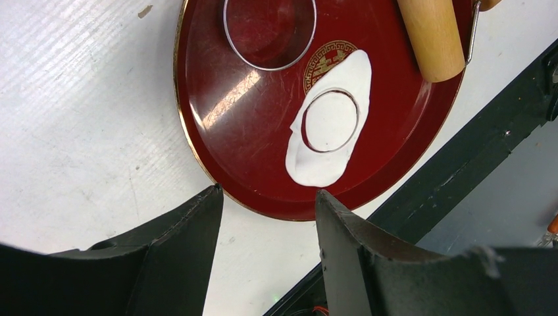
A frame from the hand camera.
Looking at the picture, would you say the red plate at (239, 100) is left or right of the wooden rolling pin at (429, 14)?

Left.

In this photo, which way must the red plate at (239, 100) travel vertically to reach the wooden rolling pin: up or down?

Up.

